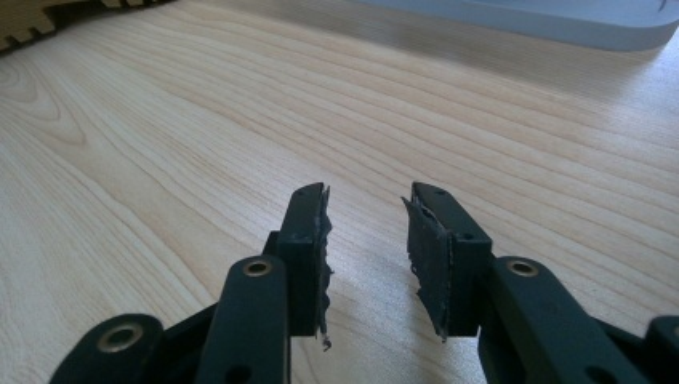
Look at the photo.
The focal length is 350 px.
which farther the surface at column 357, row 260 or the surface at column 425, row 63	the surface at column 425, row 63
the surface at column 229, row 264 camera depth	0.134 meters
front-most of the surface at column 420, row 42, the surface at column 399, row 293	the surface at column 399, row 293
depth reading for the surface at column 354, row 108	0.175 meters
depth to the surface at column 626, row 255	0.113 meters
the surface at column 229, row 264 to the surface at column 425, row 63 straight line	0.142 meters
